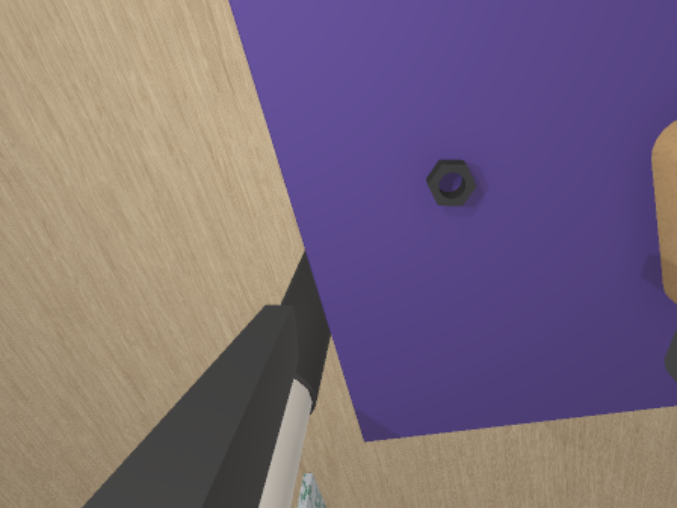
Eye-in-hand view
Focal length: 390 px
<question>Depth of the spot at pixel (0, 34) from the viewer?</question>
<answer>4.0 ft</answer>
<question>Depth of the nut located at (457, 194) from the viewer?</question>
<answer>1.1 ft</answer>
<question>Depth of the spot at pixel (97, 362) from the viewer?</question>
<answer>5.8 ft</answer>
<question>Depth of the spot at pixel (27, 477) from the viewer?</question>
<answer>7.2 ft</answer>
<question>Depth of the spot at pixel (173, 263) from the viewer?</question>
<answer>4.9 ft</answer>
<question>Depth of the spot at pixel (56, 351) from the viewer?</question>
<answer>5.8 ft</answer>
